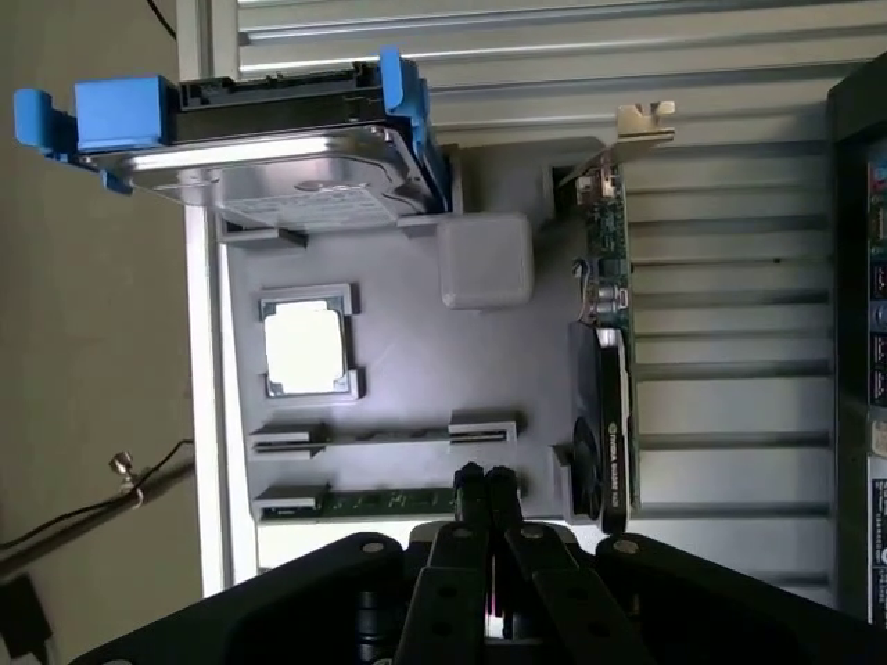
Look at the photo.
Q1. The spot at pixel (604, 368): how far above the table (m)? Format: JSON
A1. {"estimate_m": 0.082}

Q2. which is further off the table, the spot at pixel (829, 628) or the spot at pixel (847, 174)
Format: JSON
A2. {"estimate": "spot at pixel (829, 628)"}

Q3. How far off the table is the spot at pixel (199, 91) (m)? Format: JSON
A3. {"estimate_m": 0.154}

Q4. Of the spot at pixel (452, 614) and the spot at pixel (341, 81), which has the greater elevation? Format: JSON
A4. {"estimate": "spot at pixel (452, 614)"}

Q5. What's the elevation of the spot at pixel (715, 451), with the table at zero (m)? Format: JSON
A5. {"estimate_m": 0.000}

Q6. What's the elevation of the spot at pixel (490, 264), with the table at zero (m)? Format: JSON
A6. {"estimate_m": 0.147}

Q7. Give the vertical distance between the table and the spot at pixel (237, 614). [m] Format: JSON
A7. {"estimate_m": 0.236}

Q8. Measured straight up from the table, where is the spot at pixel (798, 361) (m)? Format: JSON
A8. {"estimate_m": 0.000}

